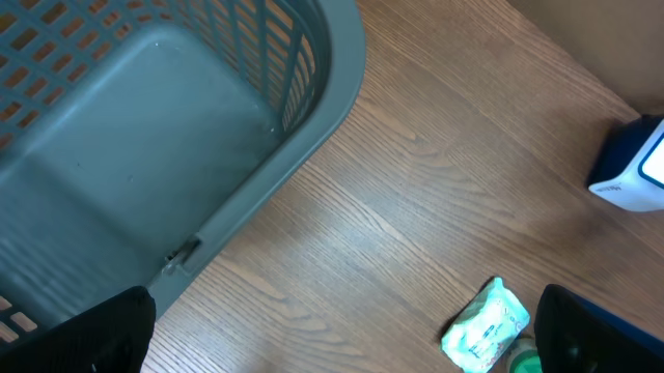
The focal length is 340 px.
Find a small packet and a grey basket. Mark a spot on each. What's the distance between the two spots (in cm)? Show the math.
Small packet: at (485, 330), depth: about 44.6 cm
Grey basket: at (176, 97), depth: about 43.5 cm
Offset across the image: about 50.9 cm
Depth offset = 44.6 - 43.5 = 1.1 cm
Distance = sqrt(offset across the image^2 + depth offset^2) = sqrt(50.9^2 + 1.1^2) = 50.9 cm
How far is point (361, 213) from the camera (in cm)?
46.3
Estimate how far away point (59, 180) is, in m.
0.41
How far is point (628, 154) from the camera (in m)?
0.46
